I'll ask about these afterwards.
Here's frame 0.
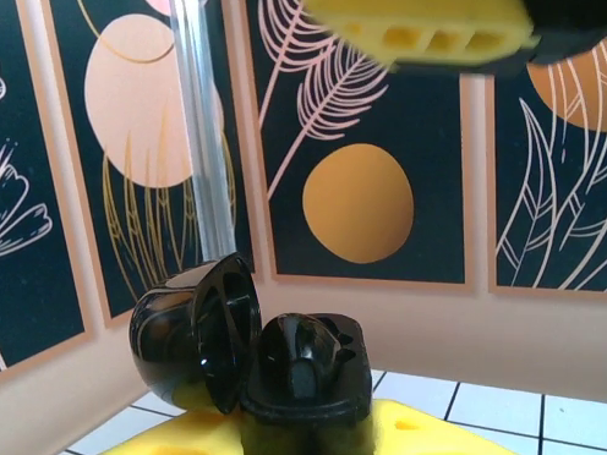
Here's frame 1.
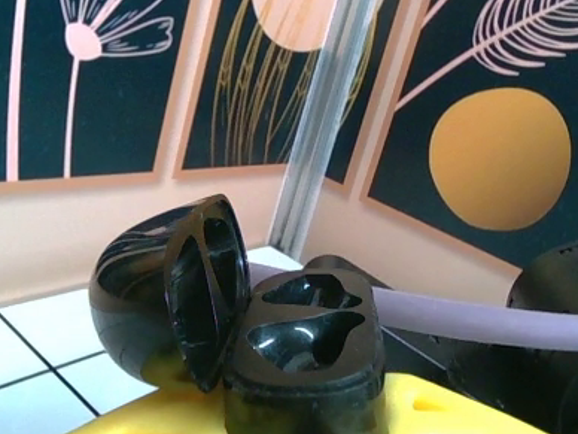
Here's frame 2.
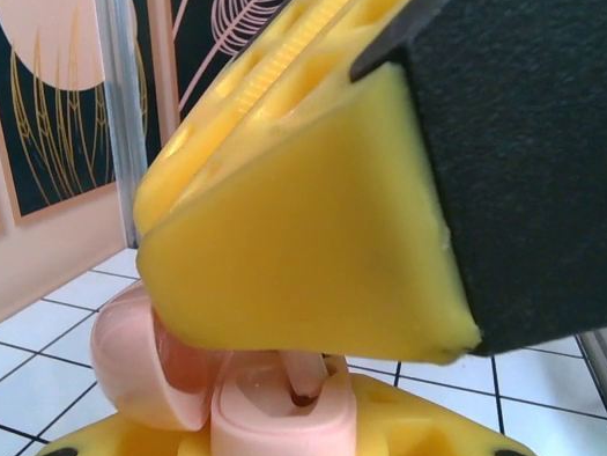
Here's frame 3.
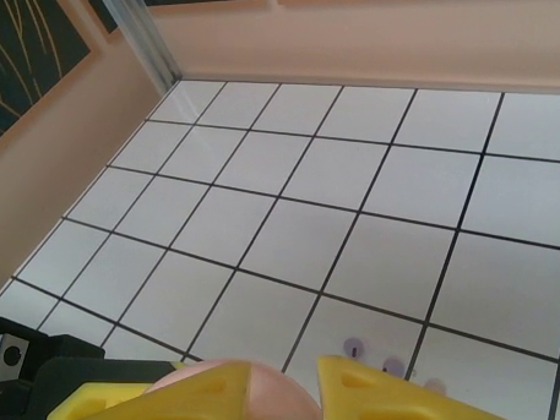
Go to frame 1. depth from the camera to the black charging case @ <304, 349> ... 8.4 centimeters.
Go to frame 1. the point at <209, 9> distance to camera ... 63.5 centimeters.
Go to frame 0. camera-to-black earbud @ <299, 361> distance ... 7.0 centimeters.
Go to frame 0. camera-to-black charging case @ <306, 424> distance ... 6.3 centimeters.
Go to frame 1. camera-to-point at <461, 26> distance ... 72.9 centimeters.
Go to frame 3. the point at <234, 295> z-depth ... 48.8 centimeters.
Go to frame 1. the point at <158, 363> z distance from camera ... 7.5 centimeters.
